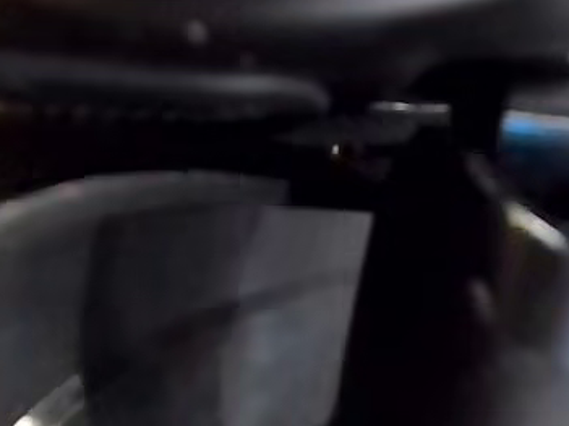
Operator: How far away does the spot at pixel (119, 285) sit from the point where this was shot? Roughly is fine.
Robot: Looks like 0.07 m.
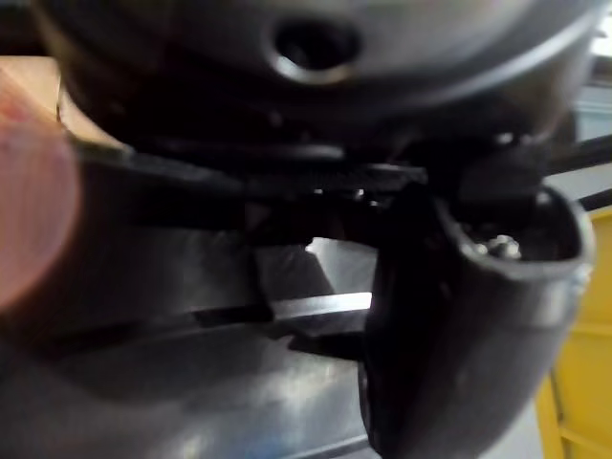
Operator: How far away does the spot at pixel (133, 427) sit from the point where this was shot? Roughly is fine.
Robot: Looks like 0.09 m.
